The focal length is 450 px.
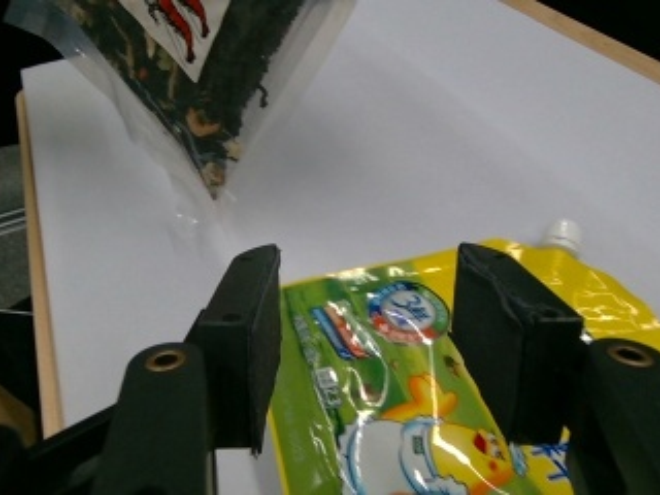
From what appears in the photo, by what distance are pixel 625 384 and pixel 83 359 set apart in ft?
0.811

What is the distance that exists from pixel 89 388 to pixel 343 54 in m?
0.361

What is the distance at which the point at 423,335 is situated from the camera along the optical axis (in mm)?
217

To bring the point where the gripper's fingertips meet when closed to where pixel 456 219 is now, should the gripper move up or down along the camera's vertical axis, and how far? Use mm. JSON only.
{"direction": "up", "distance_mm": 25}

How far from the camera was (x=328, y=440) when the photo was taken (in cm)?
18.2

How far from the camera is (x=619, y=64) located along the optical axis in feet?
1.365

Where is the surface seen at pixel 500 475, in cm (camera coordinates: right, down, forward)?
(6.7, 9.0, 17.6)

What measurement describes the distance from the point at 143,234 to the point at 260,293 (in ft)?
0.782

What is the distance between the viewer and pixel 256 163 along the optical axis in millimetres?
334

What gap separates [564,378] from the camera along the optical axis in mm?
74

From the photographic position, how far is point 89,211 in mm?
306

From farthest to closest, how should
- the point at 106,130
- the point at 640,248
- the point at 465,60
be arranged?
1. the point at 465,60
2. the point at 106,130
3. the point at 640,248

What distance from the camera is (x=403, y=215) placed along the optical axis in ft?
0.974

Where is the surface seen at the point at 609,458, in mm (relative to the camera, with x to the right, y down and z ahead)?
(40, 30, 63)

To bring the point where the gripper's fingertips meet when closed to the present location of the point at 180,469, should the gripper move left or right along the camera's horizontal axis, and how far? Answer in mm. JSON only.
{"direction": "left", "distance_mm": 25}

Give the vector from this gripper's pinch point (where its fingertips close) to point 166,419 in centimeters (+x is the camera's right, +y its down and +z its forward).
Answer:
(-2.9, 1.5, -5.8)

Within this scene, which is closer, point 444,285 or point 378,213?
point 444,285

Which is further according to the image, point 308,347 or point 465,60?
point 465,60

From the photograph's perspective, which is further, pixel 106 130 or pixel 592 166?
pixel 106 130

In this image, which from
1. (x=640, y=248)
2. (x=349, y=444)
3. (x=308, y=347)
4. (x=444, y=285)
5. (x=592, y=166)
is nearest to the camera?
(x=349, y=444)

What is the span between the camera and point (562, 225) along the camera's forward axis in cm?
25.8

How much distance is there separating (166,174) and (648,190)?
13.41 inches

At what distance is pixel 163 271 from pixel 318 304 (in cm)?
10.3

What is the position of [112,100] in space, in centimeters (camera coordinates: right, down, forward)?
(-18.4, -12.5, 37.7)

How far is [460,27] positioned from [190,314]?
0.407 m

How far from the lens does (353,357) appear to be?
0.209m

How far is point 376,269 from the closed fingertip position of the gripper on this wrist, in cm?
14.0
